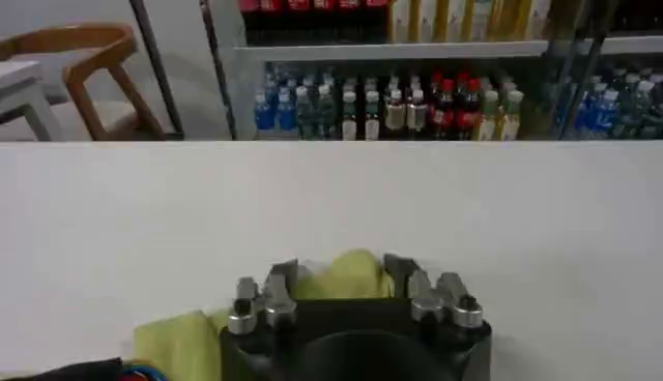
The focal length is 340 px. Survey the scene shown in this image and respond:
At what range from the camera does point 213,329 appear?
0.637 feet

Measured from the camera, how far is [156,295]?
0.217 meters

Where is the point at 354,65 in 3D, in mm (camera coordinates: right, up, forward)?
(69, 471, 1228)

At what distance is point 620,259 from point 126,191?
0.392m

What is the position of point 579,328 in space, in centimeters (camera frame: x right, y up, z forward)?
(13.1, -7.1, 18.2)

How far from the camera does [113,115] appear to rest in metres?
1.331

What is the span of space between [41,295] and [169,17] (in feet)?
5.597

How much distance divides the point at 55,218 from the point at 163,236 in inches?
4.26

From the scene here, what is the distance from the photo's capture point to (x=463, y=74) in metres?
1.071

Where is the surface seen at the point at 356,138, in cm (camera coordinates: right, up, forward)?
(7.3, 20.1, 117.2)

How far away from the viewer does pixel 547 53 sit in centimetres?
93.9

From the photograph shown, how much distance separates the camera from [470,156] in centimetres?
32.9

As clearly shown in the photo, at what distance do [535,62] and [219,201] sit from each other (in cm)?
108.3

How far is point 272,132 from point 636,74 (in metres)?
1.155

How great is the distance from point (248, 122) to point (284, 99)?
0.528 ft

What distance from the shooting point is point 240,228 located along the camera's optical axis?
0.265m

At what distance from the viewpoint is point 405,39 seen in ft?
3.200

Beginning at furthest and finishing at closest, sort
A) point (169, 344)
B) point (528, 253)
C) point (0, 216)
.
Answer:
1. point (0, 216)
2. point (528, 253)
3. point (169, 344)

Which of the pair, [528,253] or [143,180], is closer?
[528,253]

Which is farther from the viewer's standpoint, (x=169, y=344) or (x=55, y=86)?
(x=55, y=86)

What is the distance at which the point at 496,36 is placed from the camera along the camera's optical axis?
3.128ft

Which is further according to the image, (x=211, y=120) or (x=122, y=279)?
(x=211, y=120)

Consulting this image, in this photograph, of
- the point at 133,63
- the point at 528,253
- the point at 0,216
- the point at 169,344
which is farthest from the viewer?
the point at 133,63
